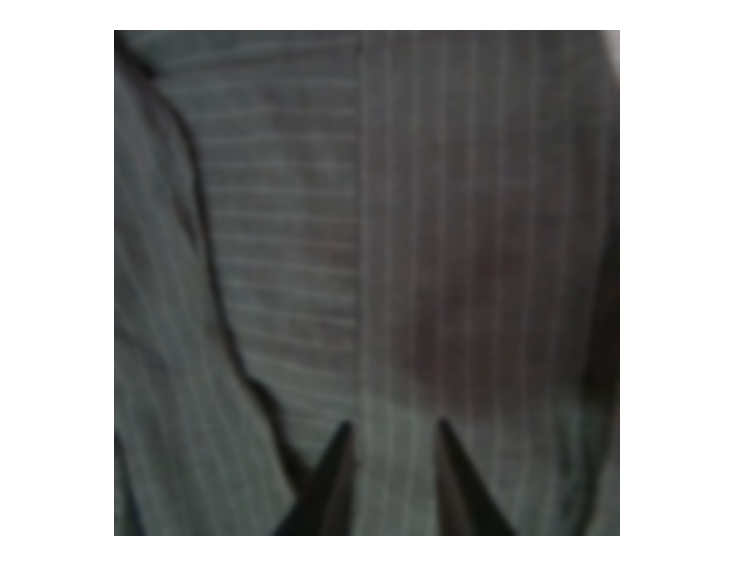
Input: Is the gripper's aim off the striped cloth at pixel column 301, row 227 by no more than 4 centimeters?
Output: No
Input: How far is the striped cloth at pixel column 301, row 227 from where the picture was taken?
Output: It's 14.1 centimeters away.
